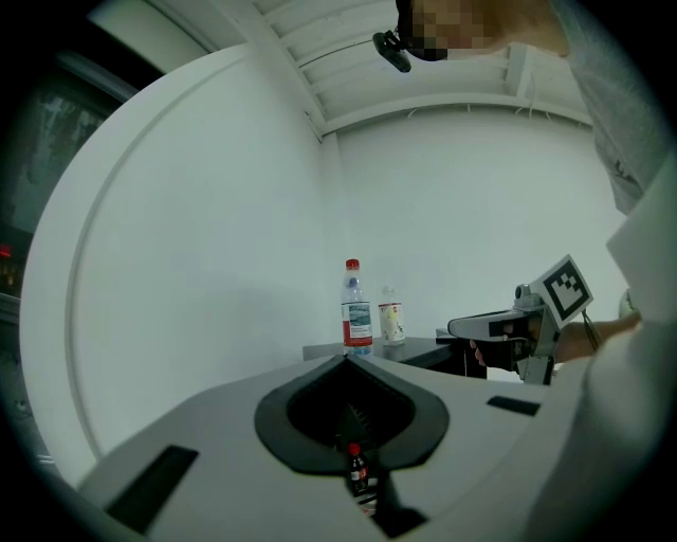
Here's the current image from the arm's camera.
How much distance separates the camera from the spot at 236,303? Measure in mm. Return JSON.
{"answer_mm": 383}
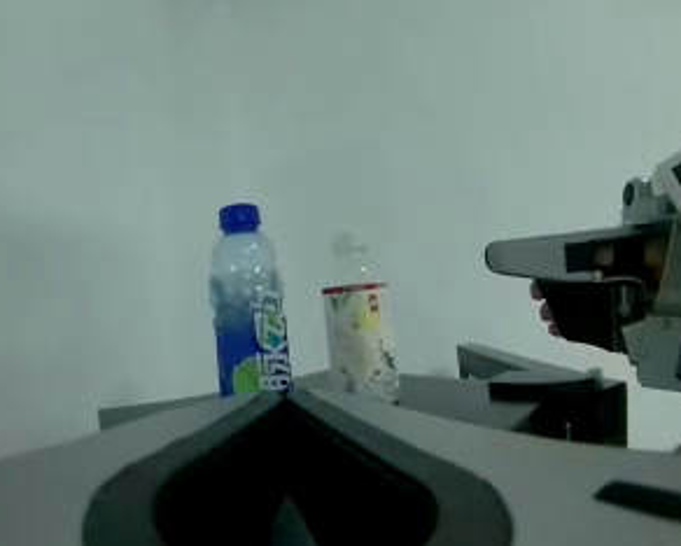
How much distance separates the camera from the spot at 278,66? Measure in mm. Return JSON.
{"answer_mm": 745}
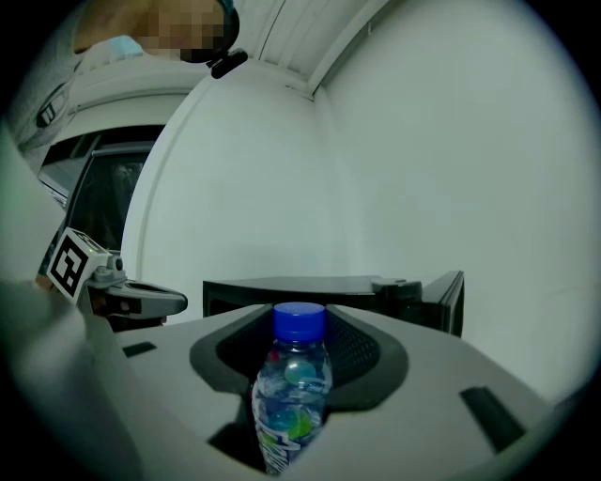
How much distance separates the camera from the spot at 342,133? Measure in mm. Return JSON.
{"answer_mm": 799}
